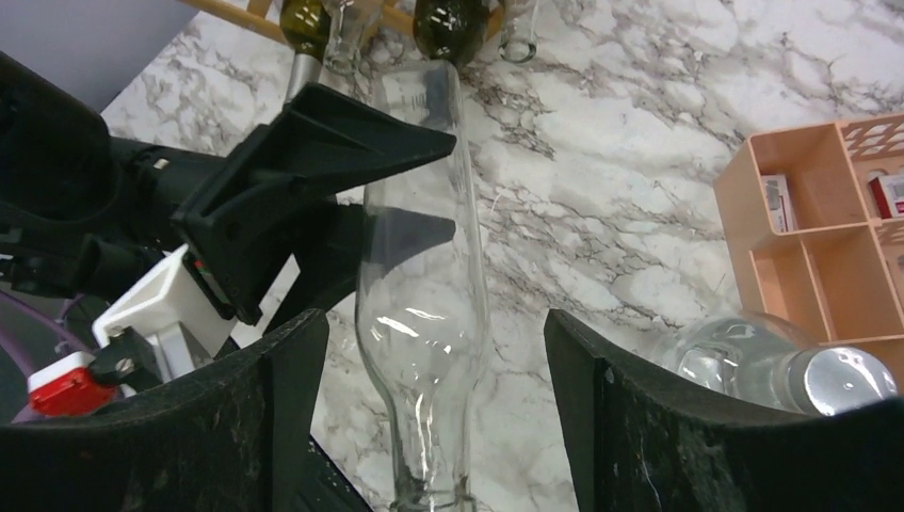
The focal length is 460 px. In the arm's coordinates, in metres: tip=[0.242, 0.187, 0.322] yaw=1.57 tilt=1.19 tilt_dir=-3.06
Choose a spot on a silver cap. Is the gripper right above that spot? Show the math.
Silver cap: pixel (839, 379)
Spot straight below the gripper: (516, 374)
Gap right in the image ≈ 0.147 m
Gap up in the image ≈ -0.019 m
Image right, in the arm's axes = (cos(yaw), sin(yaw)) = (cos(1.57), sin(1.57)) = (0.001, 1.000)
Image up, in the arm's axes = (-sin(yaw), cos(yaw)) = (-1.000, 0.001)
Move = gap right × image right + gap up × image up = 0.147 × (0.001, 1.000) + (-0.019) × (-1.000, 0.001) = (0.019, 0.147) m
New position = tip + move = (0.242, 0.187) + (0.019, 0.147) = (0.261, 0.334) m
Distance to move = √(0.019² + 0.147²) = 0.148 m
Lined up (within 0.02 m)? 0.148 ≥ 0.02, so no
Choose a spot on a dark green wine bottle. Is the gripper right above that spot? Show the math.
Dark green wine bottle: pixel (453, 21)
Spot straight below the gripper: (516, 374)
Gap right in the image ≈ -0.036 m
Gap up in the image ≈ 0.318 m
Image right, in the arm's axes = (cos(yaw), sin(yaw)) = (cos(1.57), sin(1.57)) = (0.001, 1.000)
Image up, in the arm's axes = (-sin(yaw), cos(yaw)) = (-1.000, 0.001)
Move = gap right × image right + gap up × image up = -0.036 × (0.001, 1.000) + 0.318 × (-1.000, 0.001) = (-0.318, -0.036) m
New position = tip + move = (0.242, 0.187) + (-0.318, -0.036) = (-0.076, 0.151) m
Distance to move = √((-0.318)² + (-0.036)²) = 0.320 m
Lined up (within 0.02 m)? 0.320 ≥ 0.02, so no
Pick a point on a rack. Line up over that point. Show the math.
Rack: pixel (829, 250)
Spot straight below the gripper: (516, 374)
Gap right in the image ≈ 0.255 m
Gap up in the image ≈ 0.087 m
Image right, in the arm's axes = (cos(yaw), sin(yaw)) = (cos(1.57), sin(1.57)) = (0.001, 1.000)
Image up, in the arm's axes = (-sin(yaw), cos(yaw)) = (-1.000, 0.001)
Move = gap right × image right + gap up × image up = 0.255 × (0.001, 1.000) + 0.087 × (-1.000, 0.001) = (-0.087, 0.255) m
New position = tip + move = (0.242, 0.187) + (-0.087, 0.255) = (0.155, 0.442) m
Distance to move = √((-0.087)² + 0.255²) = 0.269 m
Lined up already (within 0.02 m)? 0.269 ≥ 0.02, so no
